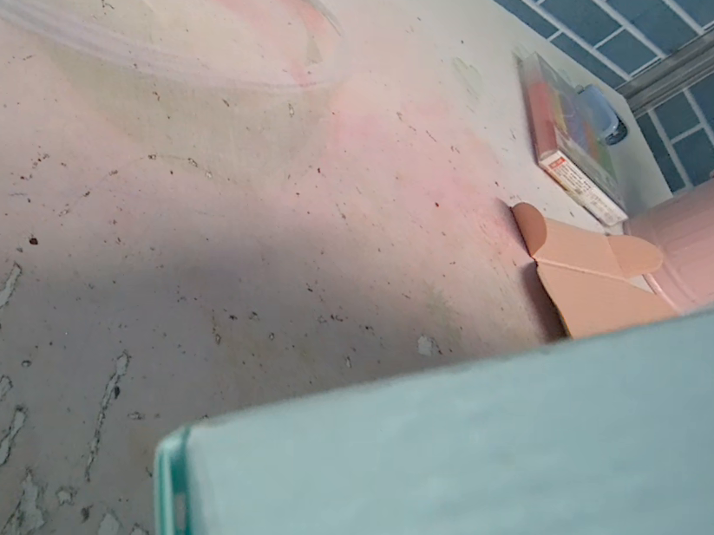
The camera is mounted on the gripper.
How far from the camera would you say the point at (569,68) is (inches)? 30.1
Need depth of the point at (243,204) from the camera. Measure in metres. 0.267
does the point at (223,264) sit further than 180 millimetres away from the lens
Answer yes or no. Yes.
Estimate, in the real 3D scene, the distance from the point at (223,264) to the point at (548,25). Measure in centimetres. 67.9
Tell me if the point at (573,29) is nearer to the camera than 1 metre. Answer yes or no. Yes.
